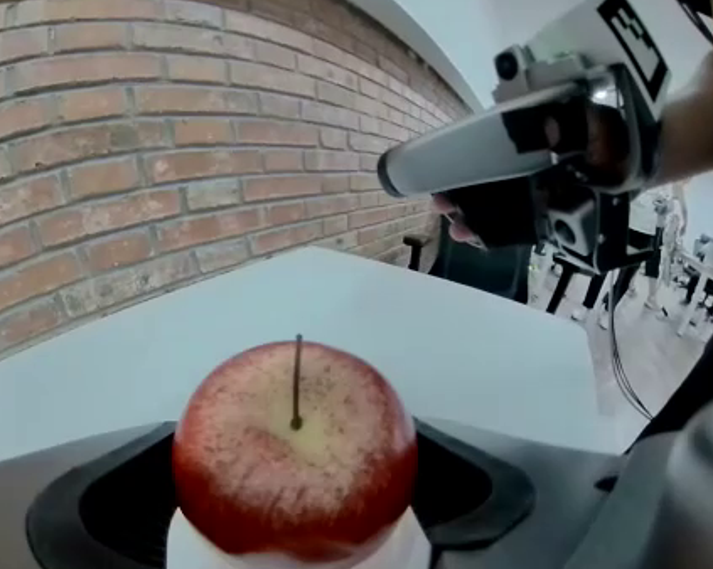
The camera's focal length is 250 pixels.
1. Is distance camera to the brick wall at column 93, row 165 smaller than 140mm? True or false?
false
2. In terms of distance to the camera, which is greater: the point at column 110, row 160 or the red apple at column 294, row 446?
the point at column 110, row 160
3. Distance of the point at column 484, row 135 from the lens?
100mm
